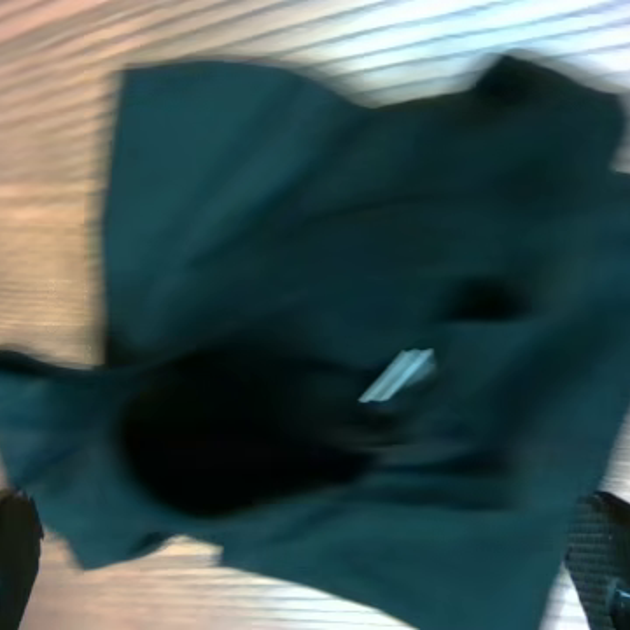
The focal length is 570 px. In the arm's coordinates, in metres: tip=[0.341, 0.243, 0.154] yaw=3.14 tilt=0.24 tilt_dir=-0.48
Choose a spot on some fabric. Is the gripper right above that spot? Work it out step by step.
Fabric: at (336, 233)
Spot straight below the gripper: (380, 289)
Error right in the image ≈ -0.019 m
Error up in the image ≈ 0.022 m
Image right, in the arm's axes = (cos(yaw), sin(yaw)) = (cos(3.14), sin(3.14)) = (-1.000, 0.002)
Image up, in the arm's axes = (-sin(yaw), cos(yaw)) = (-0.002, -1.000)
Move = error right * image right + error up * image up = -0.019 * (-1.000, 0.002) + 0.022 * (-0.002, -1.000) = (0.019, -0.022) m
New position = tip + move = (0.341, 0.243) + (0.019, -0.022) = (0.360, 0.221) m
Distance to move = sqrt(0.019^2 + (-0.022)^2) = 0.029 m
Lined up (within 0.02 m)? 0.029 >= 0.02, so no
